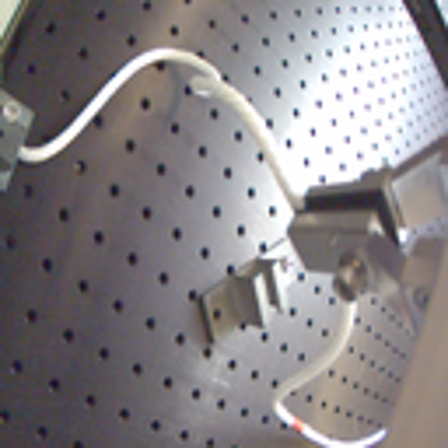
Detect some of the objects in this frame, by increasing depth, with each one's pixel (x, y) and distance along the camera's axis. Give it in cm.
gray metal bracket: [15, 120]; 16.6 cm
gray metal bracket: [257, 292]; 25.1 cm

